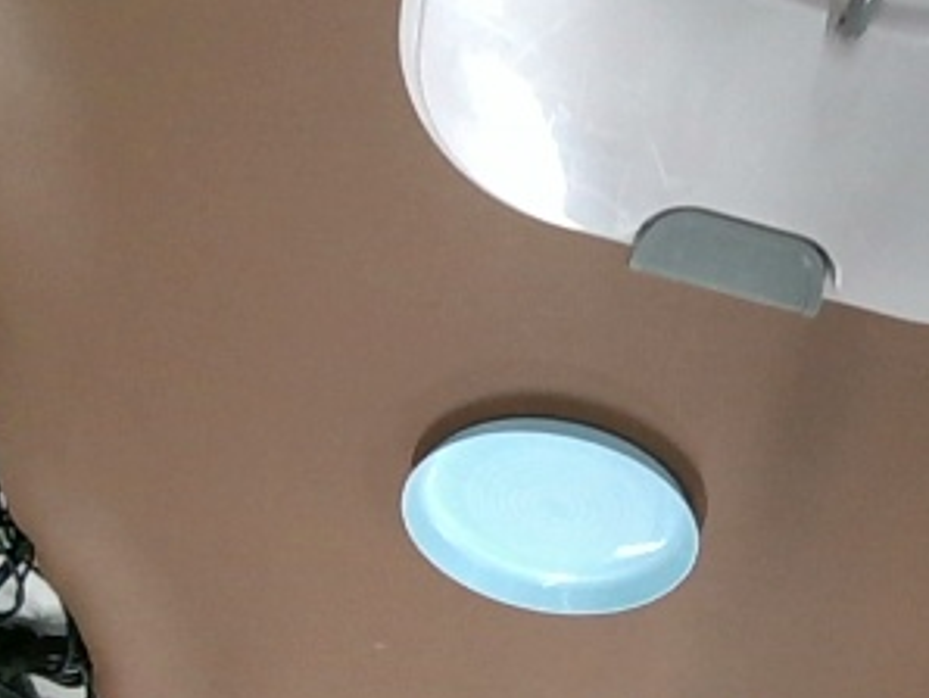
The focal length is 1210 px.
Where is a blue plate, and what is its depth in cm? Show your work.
Location: (543, 515)
Edges: (403, 515), (693, 515)
Span in pixels = 693 - 403 = 290 px
True span ≈ 18.1 cm
Distance = focal length × true span / span in pixels = 1210 × 18.1 / 290 = 75.5 cm
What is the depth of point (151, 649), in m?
0.965
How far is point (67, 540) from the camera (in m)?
0.865
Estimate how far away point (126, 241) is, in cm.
63.8
